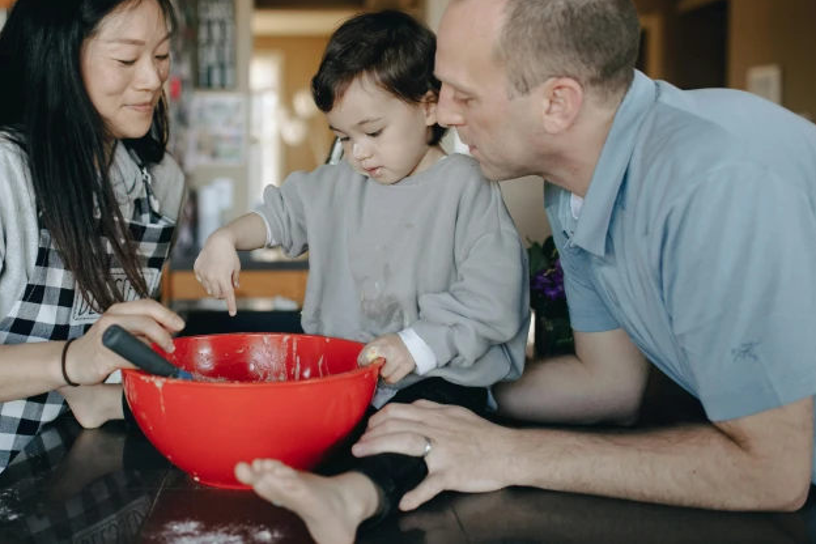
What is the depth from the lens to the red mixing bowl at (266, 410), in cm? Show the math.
Opposite edges: (124, 390), (376, 390)
Physical size across the line of sight ≈ 26.6 cm
Size in the image = 376 − 124 = 252 px
Focal length ≈ 880 px
Distance = focal length × physical size ÷ size in the image = 880 × 26.6 ÷ 252 = 92.9 cm
